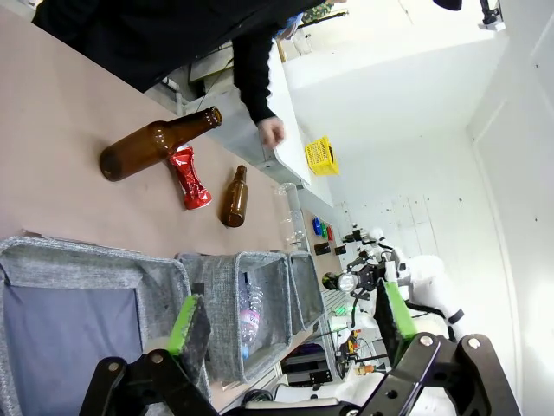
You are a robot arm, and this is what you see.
point x=447, y=185 camera depth: 3.35 m
lens-to-red can near x=189, y=178 distance: 0.56 m
point x=508, y=395 camera depth: 0.06 m
point x=416, y=238 distance to camera: 3.45 m
farther from viewpoint point x=419, y=96 vs point x=287, y=72: Point x=419, y=96
range point x=255, y=178 to the red can near x=189, y=178: 0.43 m
viewer distance to point x=255, y=178: 0.99 m
point x=428, y=183 z-depth: 3.45 m
